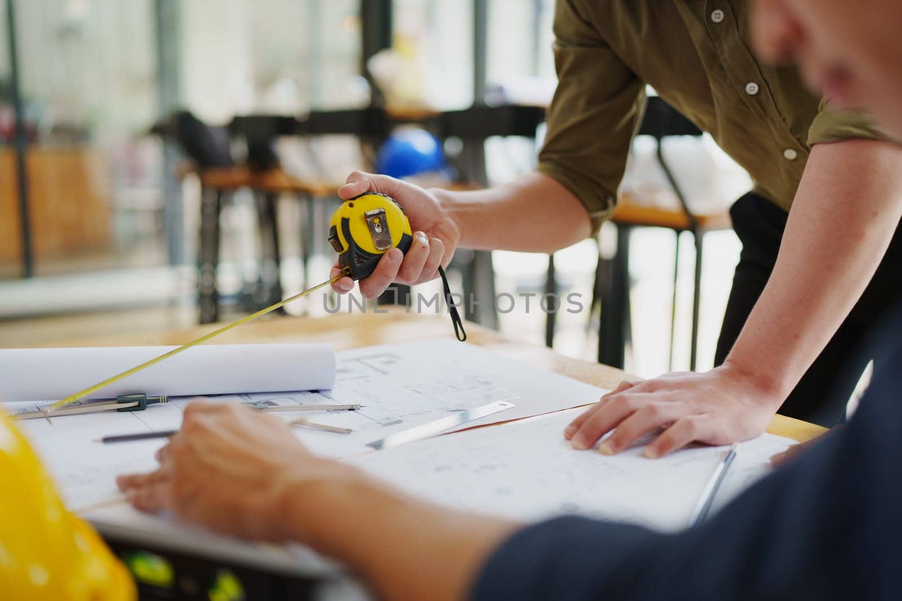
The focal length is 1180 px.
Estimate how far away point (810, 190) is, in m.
0.99
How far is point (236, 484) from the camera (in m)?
0.75
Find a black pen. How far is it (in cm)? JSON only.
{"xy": [712, 488], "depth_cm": 84.7}
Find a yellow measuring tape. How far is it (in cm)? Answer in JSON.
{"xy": [357, 261], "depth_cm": 108.7}
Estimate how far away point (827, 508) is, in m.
0.62
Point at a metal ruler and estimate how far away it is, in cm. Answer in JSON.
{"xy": [440, 424], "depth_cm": 96.2}
